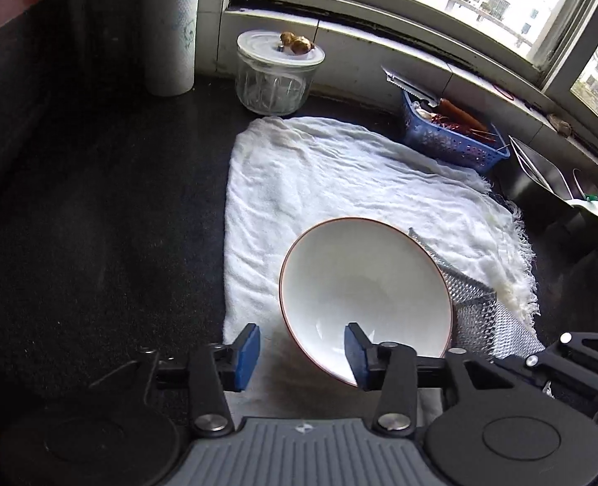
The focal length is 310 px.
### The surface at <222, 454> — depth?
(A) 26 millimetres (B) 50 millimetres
B

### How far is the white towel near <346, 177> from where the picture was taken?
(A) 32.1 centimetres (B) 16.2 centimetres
A

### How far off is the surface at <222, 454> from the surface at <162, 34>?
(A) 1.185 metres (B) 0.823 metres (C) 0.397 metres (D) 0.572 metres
C

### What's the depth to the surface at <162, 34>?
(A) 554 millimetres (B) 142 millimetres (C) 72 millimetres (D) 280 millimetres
D

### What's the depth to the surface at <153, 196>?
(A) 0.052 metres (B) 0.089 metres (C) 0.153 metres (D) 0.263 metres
D

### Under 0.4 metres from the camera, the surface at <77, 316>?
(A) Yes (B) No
A

